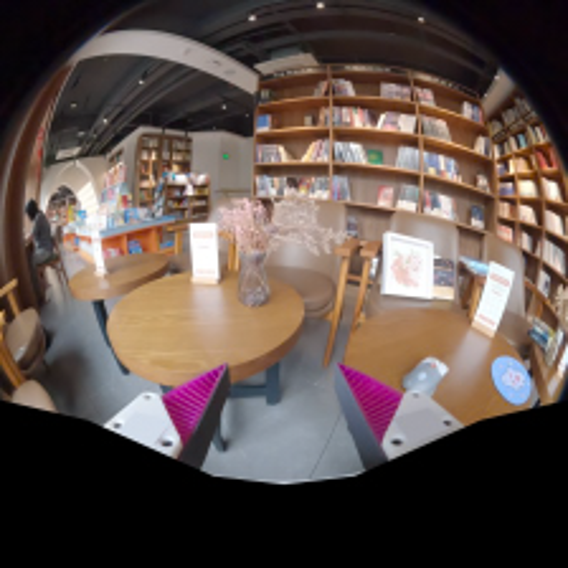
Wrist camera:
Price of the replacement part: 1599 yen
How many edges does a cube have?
12 edges
Determine whether point (135, 221) is positioned farther from the camera than the round wooden desk located at (199, 325). True or false?
true
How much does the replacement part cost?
1599 yen
ok so point (368, 406) and point (386, 191), which one is further away from the camera in this shot
point (386, 191)
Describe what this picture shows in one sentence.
A two-fingered gripper faces wooden tables in a bookshop or library seating area, with a vase of dried flowers, small signs, a framed picture and a computer mouse on them and tall bookshelves behind.
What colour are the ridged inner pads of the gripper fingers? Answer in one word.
Magenta
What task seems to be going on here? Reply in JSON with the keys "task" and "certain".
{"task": "possibly picking up or moving an item on the tables; the open gripper is not holding anything yet", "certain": false}
From where this photo was taken, how far away is point (356, 389)?
0.4 feet
